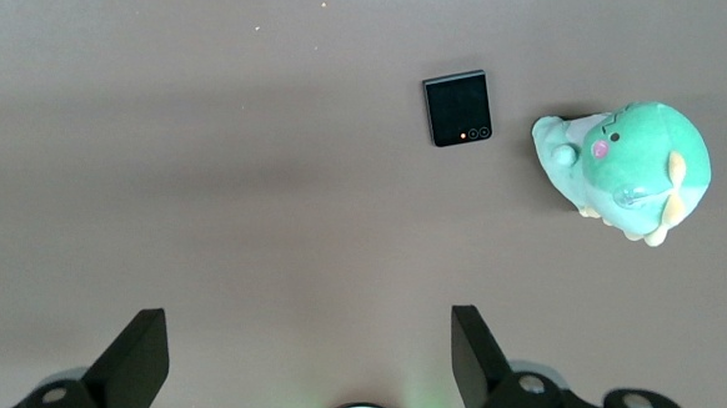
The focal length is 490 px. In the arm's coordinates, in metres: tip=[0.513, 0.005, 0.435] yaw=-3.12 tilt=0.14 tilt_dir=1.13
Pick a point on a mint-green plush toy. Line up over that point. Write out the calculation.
Mint-green plush toy: pixel (631, 166)
Spot straight below the gripper: (351, 103)
Error right in the picture ~ 0.251 m
Error up in the picture ~ -0.028 m
Picture right, in the arm's axes = (cos(yaw), sin(yaw)) = (cos(-3.12), sin(-3.12)) = (-1.000, -0.022)
Picture up, in the arm's axes = (-sin(yaw), cos(yaw)) = (0.022, -1.000)
Move = error right * picture right + error up * picture up = 0.251 * (-1.000, -0.022) + (-0.028) * (0.022, -1.000) = (-0.252, 0.022) m
Goal = tip + move = (0.513, 0.005) + (-0.252, 0.022) = (0.261, 0.027) m
Length of the move = sqrt((-0.252)**2 + 0.022**2) = 0.253 m
Lined up to begin with (within 0.02 m)? 0.253 >= 0.02, so no
